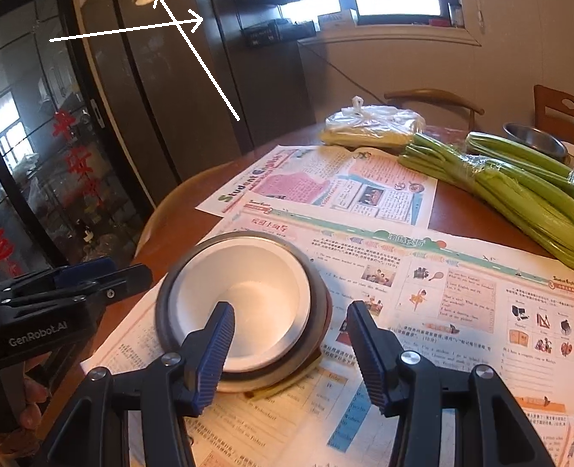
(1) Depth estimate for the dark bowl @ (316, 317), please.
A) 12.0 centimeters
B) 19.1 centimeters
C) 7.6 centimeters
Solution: B
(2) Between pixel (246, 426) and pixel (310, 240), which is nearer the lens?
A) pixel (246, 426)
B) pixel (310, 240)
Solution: A
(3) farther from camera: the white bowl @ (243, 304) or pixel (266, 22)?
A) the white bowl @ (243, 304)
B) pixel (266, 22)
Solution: B
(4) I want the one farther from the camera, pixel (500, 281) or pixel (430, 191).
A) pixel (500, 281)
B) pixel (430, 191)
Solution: B
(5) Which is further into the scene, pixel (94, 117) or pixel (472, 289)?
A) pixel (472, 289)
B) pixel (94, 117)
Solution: B
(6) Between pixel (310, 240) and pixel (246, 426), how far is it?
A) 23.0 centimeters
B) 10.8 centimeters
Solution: A
